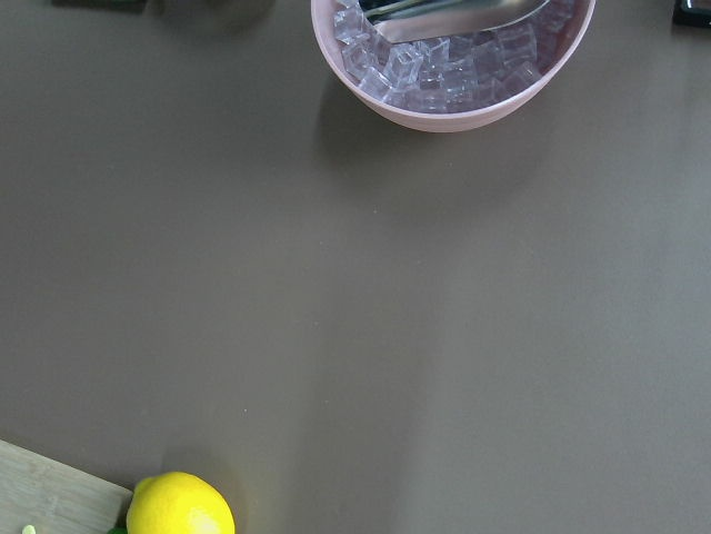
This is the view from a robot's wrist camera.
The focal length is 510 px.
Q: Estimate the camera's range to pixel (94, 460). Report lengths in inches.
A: Pixel (94, 460) sits 17.9 inches from the camera.
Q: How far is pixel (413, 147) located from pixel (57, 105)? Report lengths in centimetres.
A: The actual distance between pixel (413, 147) and pixel (57, 105) is close to 36.8 centimetres.
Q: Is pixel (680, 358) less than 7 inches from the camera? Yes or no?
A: No
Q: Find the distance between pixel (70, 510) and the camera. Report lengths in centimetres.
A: Measured from the camera, pixel (70, 510) is 43.7 centimetres away.
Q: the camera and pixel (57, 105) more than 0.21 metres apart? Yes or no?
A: Yes
